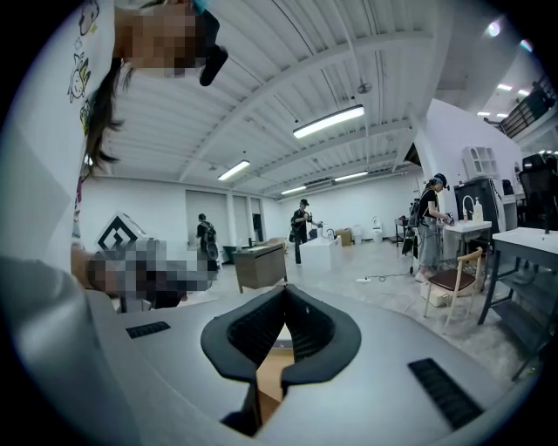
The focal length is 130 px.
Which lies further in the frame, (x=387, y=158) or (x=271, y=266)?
(x=387, y=158)

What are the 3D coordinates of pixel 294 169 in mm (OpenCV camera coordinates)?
(313, -1816, 4335)

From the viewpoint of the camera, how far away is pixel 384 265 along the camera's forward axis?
7.632 feet

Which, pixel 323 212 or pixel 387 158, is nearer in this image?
pixel 387 158

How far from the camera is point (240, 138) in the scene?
2333 mm

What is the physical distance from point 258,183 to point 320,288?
4.450 metres

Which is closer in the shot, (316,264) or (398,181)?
(316,264)

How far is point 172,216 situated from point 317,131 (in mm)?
4496

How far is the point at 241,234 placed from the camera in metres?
5.203

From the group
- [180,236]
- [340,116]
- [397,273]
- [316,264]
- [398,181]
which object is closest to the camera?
[340,116]

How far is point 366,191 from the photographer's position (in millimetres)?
4940

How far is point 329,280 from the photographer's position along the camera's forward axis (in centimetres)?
220.2

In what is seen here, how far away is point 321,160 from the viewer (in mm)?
3829

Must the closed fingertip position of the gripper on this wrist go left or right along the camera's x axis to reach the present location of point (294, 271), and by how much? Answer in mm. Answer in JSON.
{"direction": "right", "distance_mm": 221}

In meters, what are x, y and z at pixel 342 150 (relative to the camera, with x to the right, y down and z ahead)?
(1.582, -2.001, 3.228)

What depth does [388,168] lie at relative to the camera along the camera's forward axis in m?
4.193

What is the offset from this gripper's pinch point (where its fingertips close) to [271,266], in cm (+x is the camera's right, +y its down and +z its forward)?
(-21.5, 68.4, 198.2)

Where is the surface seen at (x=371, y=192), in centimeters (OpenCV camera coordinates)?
(359.3, -121.6, 483.1)

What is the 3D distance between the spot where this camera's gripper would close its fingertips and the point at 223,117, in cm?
260.1

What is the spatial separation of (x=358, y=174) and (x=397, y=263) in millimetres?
3321

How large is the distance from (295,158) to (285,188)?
2208 millimetres

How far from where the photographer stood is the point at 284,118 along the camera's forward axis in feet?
6.426

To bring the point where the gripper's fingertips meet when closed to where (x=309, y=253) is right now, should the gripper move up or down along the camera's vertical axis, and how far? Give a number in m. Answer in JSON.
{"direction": "down", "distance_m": 0.680}

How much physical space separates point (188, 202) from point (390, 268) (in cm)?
572.9

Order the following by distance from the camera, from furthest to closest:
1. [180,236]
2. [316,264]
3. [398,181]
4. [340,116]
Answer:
[398,181] → [180,236] → [316,264] → [340,116]

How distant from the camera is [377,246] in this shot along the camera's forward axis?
4.050 meters

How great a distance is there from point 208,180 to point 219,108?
310.2 centimetres
